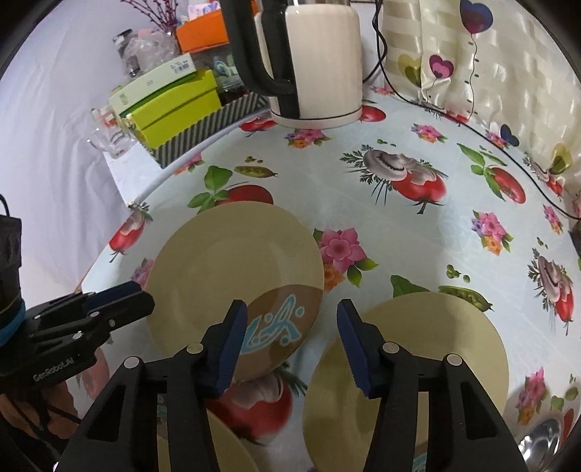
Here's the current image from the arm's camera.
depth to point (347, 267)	16.5 centimeters
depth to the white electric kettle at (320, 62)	19.3 centimeters
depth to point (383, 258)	16.4 centimeters
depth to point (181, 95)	26.0 centimeters
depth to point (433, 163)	21.2 centimeters
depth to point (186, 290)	16.5 centimeters
